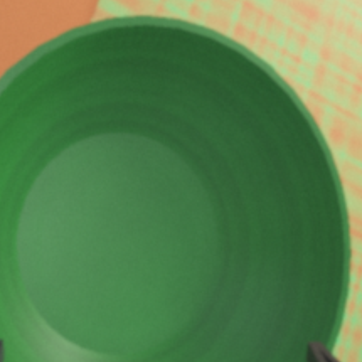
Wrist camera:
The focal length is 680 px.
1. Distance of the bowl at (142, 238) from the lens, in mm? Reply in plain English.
Measured from the camera, the bowl at (142, 238) is 228 millimetres away.
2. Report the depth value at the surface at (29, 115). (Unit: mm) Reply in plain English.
From the viewpoint of this photo, the surface at (29, 115) is 197 millimetres away.
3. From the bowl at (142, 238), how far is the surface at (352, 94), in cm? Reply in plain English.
The estimated distance from the surface at (352, 94) to the bowl at (142, 238) is 11.4 centimetres.
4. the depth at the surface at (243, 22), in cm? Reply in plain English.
In this image, the depth of the surface at (243, 22) is roughly 25.9 centimetres.
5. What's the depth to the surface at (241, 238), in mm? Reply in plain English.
The surface at (241, 238) lies at roughly 241 millimetres from the camera.
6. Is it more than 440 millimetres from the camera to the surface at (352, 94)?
nope
